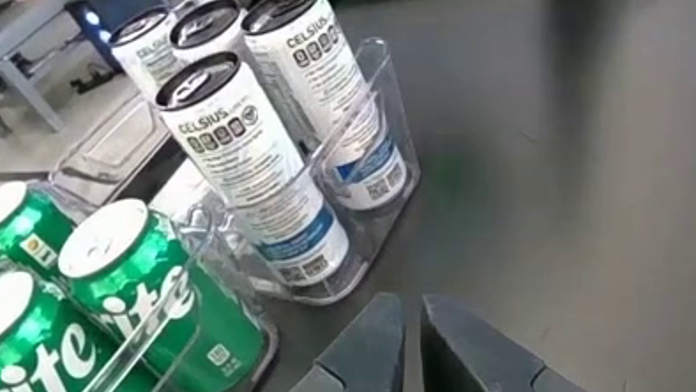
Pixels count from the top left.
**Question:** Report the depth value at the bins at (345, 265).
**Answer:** That's 39.0 cm.

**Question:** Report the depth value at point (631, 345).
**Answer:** That's 28.7 cm.

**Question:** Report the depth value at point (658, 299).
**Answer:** That's 30.0 cm.

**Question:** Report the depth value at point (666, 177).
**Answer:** That's 35.8 cm.

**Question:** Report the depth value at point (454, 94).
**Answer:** That's 51.1 cm.

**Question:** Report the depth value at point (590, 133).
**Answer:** That's 41.1 cm.

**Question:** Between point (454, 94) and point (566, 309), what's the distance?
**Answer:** Looks like 25.0 cm.

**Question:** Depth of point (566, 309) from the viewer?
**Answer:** Around 31.6 cm.

